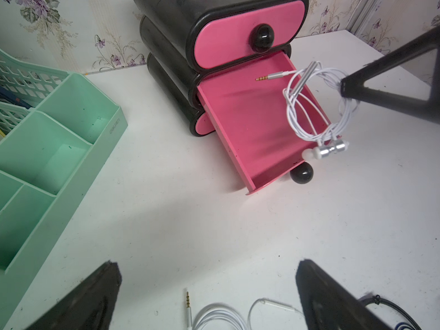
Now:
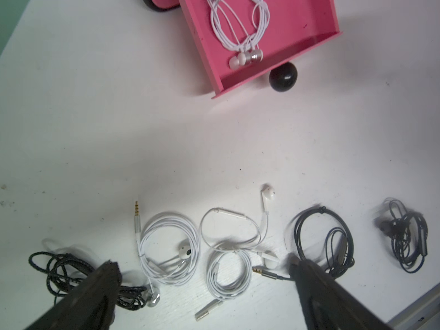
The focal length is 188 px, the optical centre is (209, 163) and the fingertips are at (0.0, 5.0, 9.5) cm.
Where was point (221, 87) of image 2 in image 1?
[253, 185]
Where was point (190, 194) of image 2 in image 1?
[235, 283]
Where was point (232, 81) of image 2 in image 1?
[261, 179]
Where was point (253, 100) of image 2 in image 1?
[279, 191]
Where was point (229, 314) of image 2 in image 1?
out of view
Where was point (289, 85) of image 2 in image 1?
[308, 178]
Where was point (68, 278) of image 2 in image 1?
out of view
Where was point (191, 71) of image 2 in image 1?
[226, 173]
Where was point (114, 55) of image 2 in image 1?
[169, 168]
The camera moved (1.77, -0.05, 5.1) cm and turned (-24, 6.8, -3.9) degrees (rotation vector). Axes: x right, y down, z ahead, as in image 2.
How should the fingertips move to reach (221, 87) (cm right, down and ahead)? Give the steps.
In image 1: (253, 185)
Lens distortion: small, but non-square pixels can throw off triangulation
Depth ≈ 18.1 cm
Right of the camera ≈ 1.2 cm
Down from the camera ≈ -6.8 cm
From the fingertips = (right, down, depth) - fingertips = (1.2, -6.8, 18.1) - (0.0, 5.0, 9.5) = (1.2, -11.8, 8.6) cm
Would the fingertips close on that exact spot? no
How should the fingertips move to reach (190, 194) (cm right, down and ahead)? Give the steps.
In image 1: (235, 283)
Lens distortion: small
Without the rotation = (235, 283) rotated by (24, -6.8, 3.9) degrees = (206, 191)
Disparity in x = 206 - 190 = 16 px
Pixels from centre = 206 - 209 = -3 px
Depth = (focal length × move right - pixels from centre × move ahead) / disparity = (188 × 1.77 - (-3) × 5.1) / 16 = (332.76 - (-15.3)) / 16 = 348.06 / 16 = 21.8 cm
Right of the camera ≈ -2.1 cm
Down from the camera ≈ 3.4 cm
From the fingertips = (right, down, depth) - fingertips = (-2.1, 3.4, 21.8) - (0.0, 5.0, 9.5) = (-2.1, -1.6, 12.3) cm
Would the fingertips close on that exact spot? no
